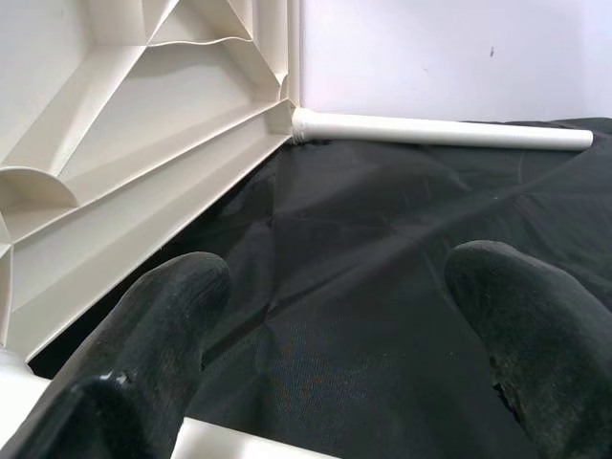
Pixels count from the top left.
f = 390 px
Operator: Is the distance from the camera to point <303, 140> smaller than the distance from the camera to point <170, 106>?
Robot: Nope
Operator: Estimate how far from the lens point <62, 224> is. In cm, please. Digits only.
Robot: 19.4
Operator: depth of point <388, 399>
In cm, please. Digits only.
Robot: 15.2
